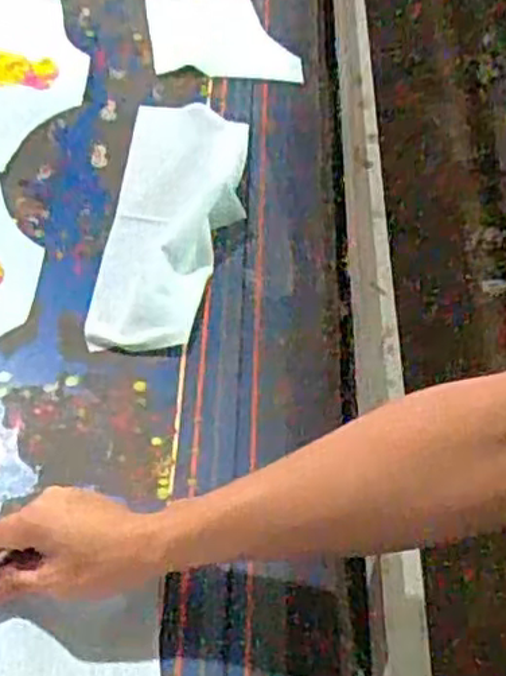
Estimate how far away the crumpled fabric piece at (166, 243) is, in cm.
76.9
